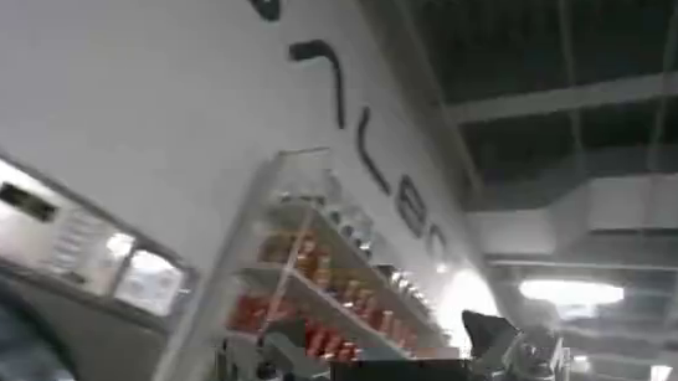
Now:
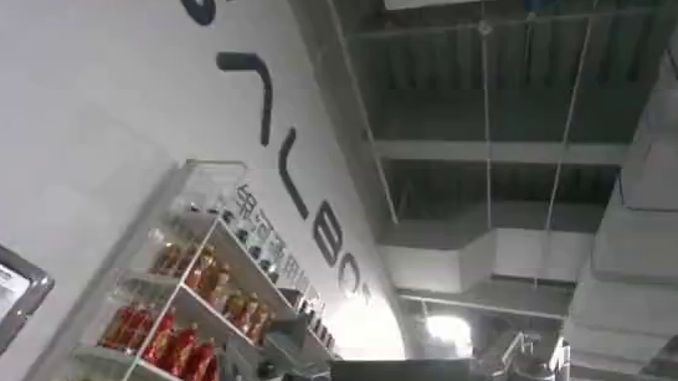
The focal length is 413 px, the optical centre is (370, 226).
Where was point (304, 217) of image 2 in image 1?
[387, 193]
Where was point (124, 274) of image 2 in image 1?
[237, 265]
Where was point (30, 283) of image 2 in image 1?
[188, 274]
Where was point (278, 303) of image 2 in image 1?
[374, 279]
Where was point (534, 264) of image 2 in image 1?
[639, 214]
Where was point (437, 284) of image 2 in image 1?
[529, 246]
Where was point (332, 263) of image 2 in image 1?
[418, 236]
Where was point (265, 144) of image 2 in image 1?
[342, 127]
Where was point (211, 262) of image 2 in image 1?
[312, 246]
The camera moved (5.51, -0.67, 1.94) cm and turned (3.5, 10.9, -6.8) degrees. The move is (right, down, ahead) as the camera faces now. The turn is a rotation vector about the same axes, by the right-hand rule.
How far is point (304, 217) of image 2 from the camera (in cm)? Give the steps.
In image 1: (387, 193)
Lens distortion: small
Corrected for the turn = (387, 193) rotated by (-3.5, -10.9, 6.8) degrees = (311, 216)
Parallax in x = 311 − 304 = 7 px, too small to triangulate
Depth ≈ 339.3 cm
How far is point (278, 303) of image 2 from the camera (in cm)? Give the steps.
In image 1: (374, 279)
Lens distortion: small
Corrected for the turn = (374, 279) rotated by (-3.5, -10.9, 6.8) degrees = (286, 301)
Parallax in x = 286 − 278 = 8 px, too small to triangulate
Depth ≈ 246.2 cm
